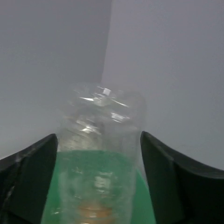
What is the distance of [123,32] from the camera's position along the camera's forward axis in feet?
1.529

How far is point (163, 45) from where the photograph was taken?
14.88 inches

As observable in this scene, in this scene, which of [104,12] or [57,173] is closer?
[57,173]

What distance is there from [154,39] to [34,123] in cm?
38.6

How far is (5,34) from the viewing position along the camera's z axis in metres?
0.348

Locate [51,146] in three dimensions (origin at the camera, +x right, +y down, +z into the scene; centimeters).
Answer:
(-4.4, 2.5, 13.3)

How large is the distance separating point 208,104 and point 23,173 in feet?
1.082

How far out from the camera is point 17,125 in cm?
49.0

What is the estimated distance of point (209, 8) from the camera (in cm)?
28.7

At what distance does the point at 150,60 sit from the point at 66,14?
0.208m

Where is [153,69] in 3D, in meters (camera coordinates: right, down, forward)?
(0.093, -0.095, 0.419)

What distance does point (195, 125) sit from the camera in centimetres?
37.0

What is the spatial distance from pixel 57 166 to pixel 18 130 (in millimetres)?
289

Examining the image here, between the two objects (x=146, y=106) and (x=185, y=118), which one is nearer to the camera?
(x=185, y=118)

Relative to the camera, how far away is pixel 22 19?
0.350 metres

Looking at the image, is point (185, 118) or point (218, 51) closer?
point (218, 51)

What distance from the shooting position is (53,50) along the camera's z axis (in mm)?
423
